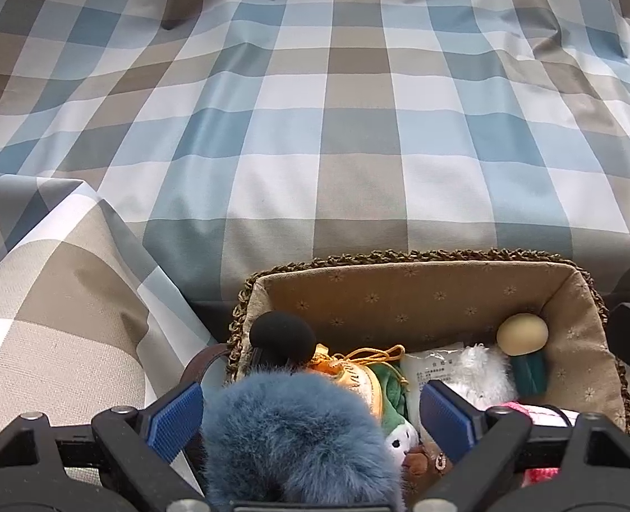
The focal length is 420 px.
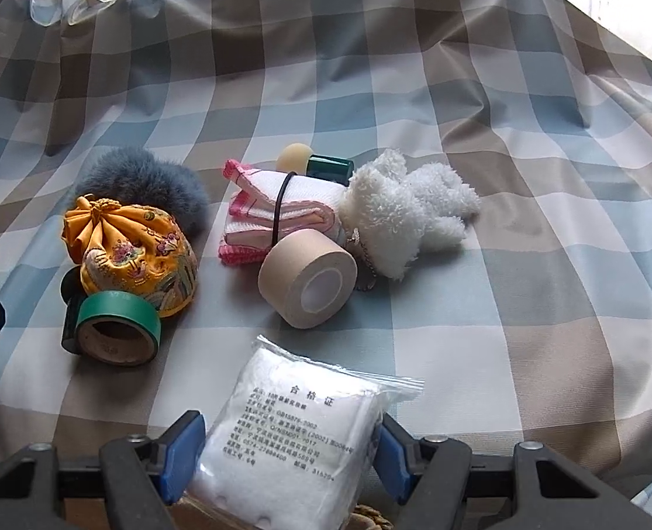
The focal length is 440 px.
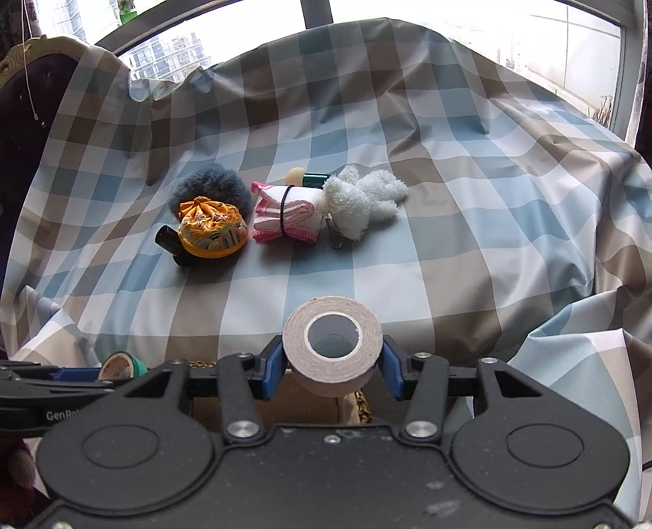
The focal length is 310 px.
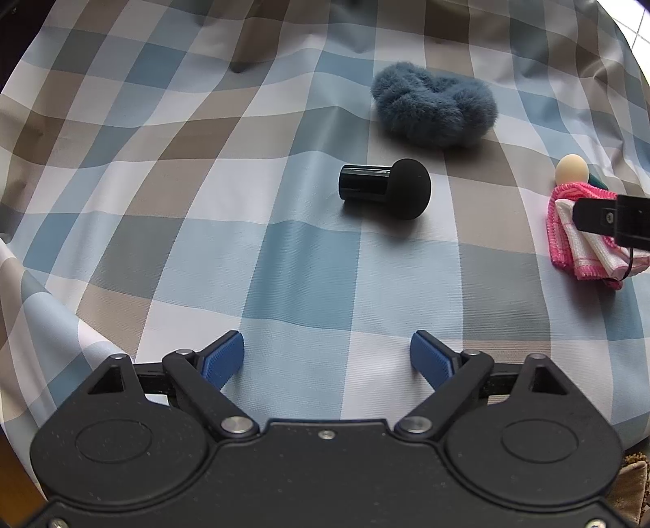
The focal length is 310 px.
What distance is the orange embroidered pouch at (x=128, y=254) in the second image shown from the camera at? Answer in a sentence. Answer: The camera's distance to the orange embroidered pouch at (x=128, y=254) in the second image shown comes out to 0.220 m.
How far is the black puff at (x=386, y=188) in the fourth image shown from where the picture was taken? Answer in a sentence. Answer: The black puff at (x=386, y=188) in the fourth image shown appears at a camera distance of 0.174 m.
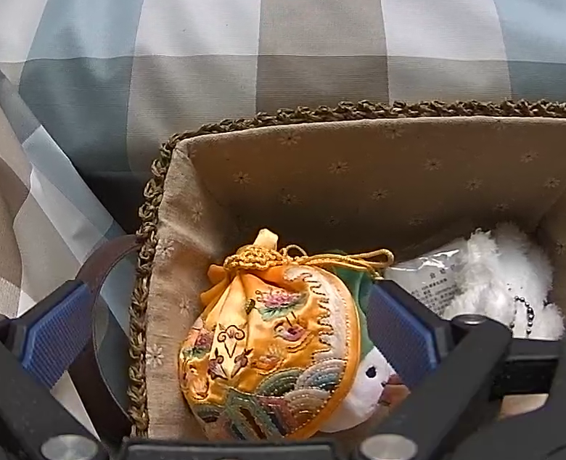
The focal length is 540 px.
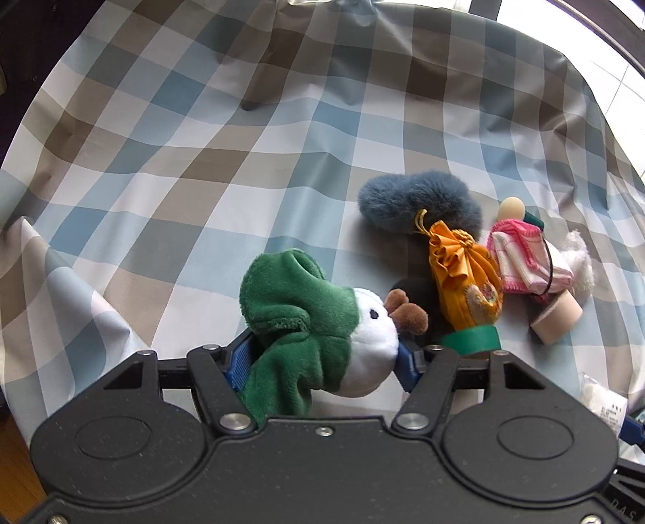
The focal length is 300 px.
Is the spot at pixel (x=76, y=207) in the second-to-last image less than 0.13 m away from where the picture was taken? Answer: no
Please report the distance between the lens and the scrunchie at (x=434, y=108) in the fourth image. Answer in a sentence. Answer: The scrunchie at (x=434, y=108) in the fourth image sits 0.197 m from the camera.
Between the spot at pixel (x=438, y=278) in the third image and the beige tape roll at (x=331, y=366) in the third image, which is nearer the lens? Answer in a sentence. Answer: Between the beige tape roll at (x=331, y=366) in the third image and the spot at pixel (x=438, y=278) in the third image, the one that comes first in depth is the beige tape roll at (x=331, y=366) in the third image.
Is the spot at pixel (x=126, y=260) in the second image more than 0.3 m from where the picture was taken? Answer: no
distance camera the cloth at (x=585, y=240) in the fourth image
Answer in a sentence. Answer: Relative to the camera, the cloth at (x=585, y=240) in the fourth image sits at a depth of 0.147 m.
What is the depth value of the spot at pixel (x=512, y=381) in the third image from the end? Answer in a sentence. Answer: Relative to the camera, the spot at pixel (x=512, y=381) in the third image from the end sits at a depth of 0.080 m.
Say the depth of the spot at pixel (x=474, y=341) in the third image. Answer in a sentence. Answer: The photo places the spot at pixel (x=474, y=341) in the third image at a depth of 0.231 m.
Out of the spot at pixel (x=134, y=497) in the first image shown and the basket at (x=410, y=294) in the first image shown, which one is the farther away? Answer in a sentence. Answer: Seen from the camera, of the spot at pixel (x=134, y=497) in the first image shown and the basket at (x=410, y=294) in the first image shown the further one is the basket at (x=410, y=294) in the first image shown.
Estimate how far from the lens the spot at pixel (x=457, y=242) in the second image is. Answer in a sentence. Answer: The depth of the spot at pixel (x=457, y=242) in the second image is 0.272 m.
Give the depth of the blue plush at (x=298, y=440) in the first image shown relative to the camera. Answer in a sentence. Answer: The blue plush at (x=298, y=440) in the first image shown appears at a camera distance of 0.147 m.
